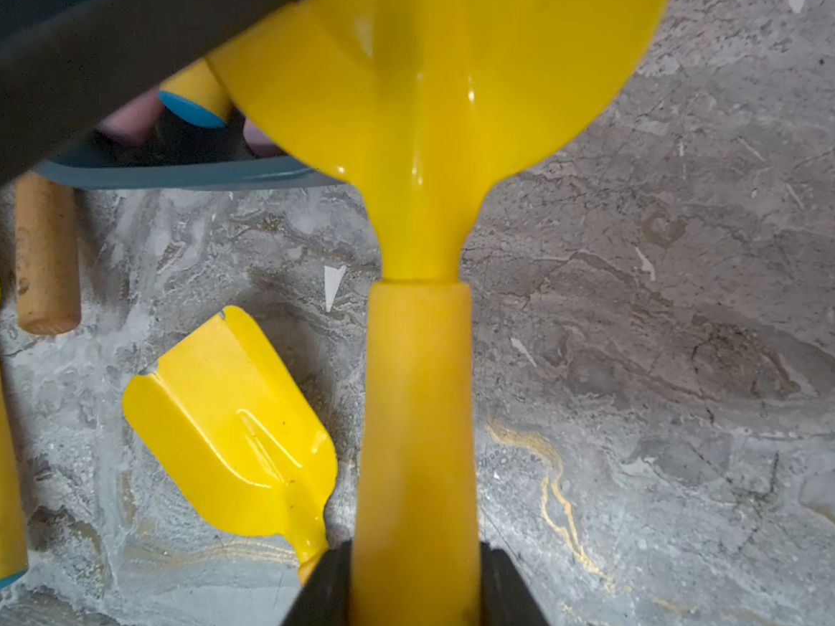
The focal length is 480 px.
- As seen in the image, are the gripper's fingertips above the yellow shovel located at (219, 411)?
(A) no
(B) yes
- A
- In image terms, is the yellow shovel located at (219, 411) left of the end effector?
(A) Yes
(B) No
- A
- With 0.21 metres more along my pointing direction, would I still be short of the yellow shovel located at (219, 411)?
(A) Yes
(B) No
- B
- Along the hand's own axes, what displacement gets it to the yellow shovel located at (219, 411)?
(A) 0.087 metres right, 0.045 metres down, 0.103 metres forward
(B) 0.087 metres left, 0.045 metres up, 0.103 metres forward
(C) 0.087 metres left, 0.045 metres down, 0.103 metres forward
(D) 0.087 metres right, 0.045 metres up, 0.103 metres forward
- C
